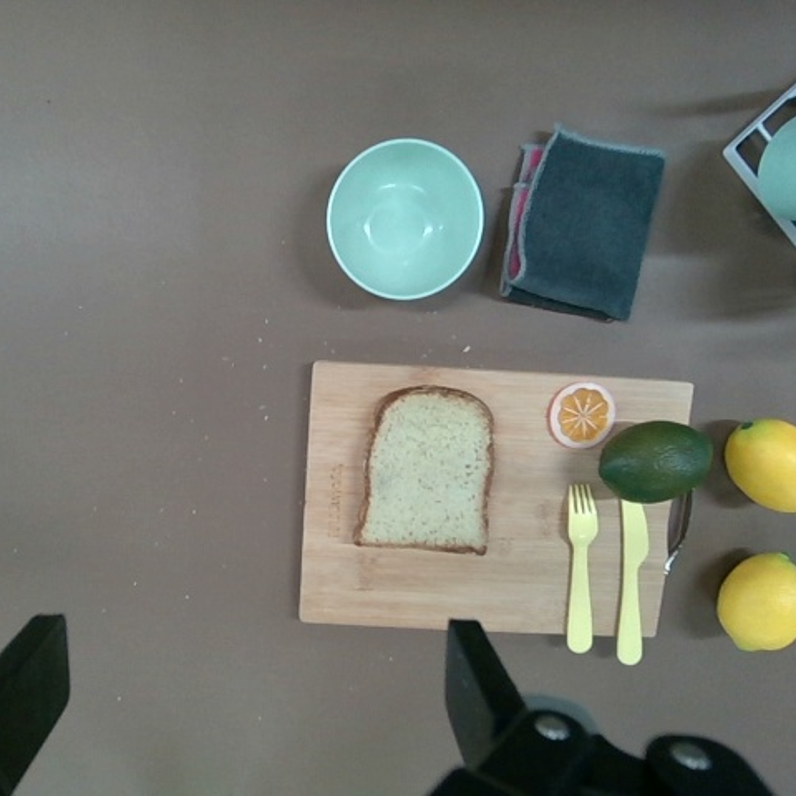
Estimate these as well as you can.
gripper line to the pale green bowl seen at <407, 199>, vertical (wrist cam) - Up: 0.181 m
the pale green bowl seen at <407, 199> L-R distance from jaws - Right: 0.097 m
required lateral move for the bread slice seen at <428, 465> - Right
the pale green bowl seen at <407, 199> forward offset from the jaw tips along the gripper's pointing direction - 0.383 m
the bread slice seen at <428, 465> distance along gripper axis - 0.372 m
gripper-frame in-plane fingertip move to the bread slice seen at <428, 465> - Right: 0.117 m; down: 0.038 m
